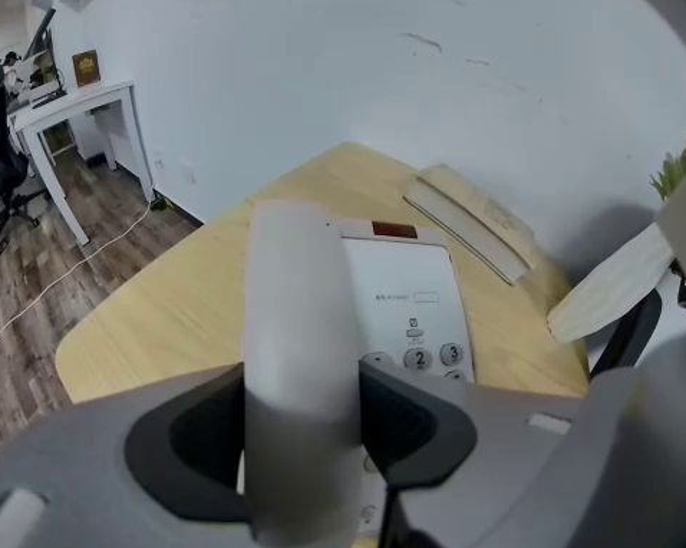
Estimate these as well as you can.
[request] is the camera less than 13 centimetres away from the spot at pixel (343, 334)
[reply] yes
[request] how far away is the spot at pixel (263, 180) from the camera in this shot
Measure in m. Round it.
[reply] That's 0.66 metres.
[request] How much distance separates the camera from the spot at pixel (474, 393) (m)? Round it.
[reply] The depth is 0.06 metres.
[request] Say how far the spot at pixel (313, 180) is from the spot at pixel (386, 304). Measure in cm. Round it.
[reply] Just about 26 centimetres.
